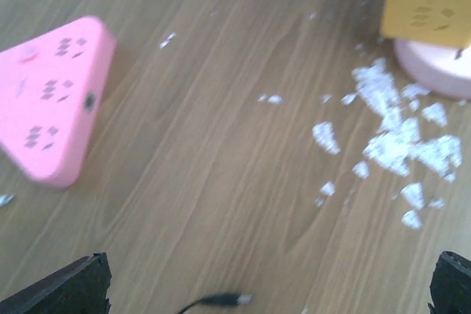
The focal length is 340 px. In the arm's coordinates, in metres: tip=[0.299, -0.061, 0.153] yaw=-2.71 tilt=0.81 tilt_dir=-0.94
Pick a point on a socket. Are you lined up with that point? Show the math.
Socket: pixel (45, 83)
Where the gripper would land if lowered straight down: (313, 276)
Gap right in the picture ≈ -0.209 m
Gap up in the picture ≈ 0.153 m
Picture right, in the arm's axes = (cos(yaw), sin(yaw)) = (cos(-2.71), sin(-2.71)) = (-0.908, -0.418)
Picture up, in the arm's axes = (-sin(yaw), cos(yaw)) = (0.418, -0.908)
Move = gap right · picture right + gap up · picture up = -0.209 · (-0.908, -0.418) + 0.153 · (0.418, -0.908) = (0.254, -0.052) m
Goal = tip + move = (0.299, -0.061) + (0.254, -0.052) = (0.553, -0.113) m
Length of the move = √(0.254² + (-0.052)²) = 0.259 m
Lined up (within 0.02 m)? 0.259 ≥ 0.02, so no
